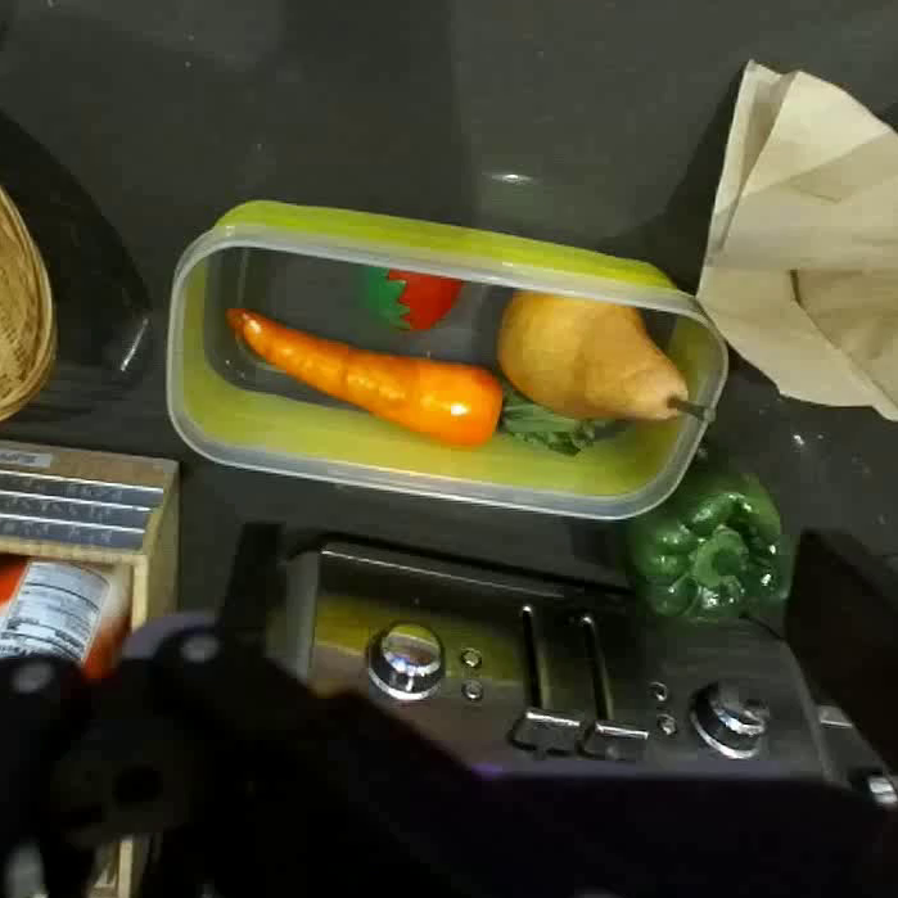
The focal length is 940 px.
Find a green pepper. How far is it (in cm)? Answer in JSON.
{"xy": [708, 541], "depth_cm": 44.9}
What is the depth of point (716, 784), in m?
0.095
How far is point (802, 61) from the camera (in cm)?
39.4
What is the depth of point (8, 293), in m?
0.417
